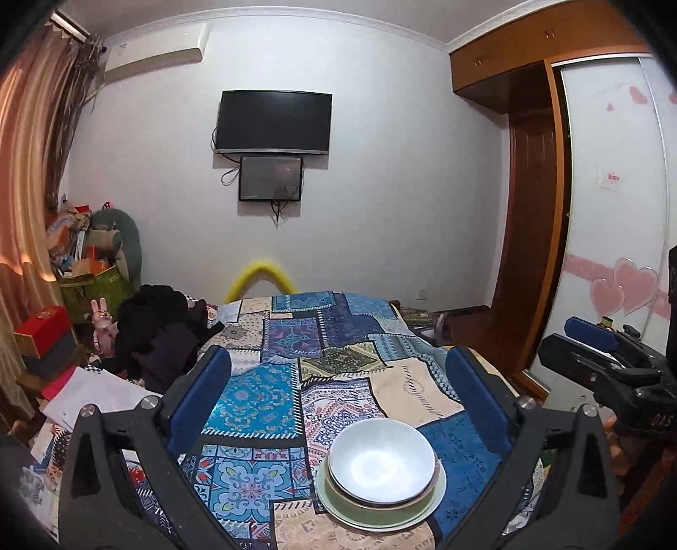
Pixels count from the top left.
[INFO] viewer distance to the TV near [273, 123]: 1.32 m
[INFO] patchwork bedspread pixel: [271, 398]
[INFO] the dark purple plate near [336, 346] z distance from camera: not visible
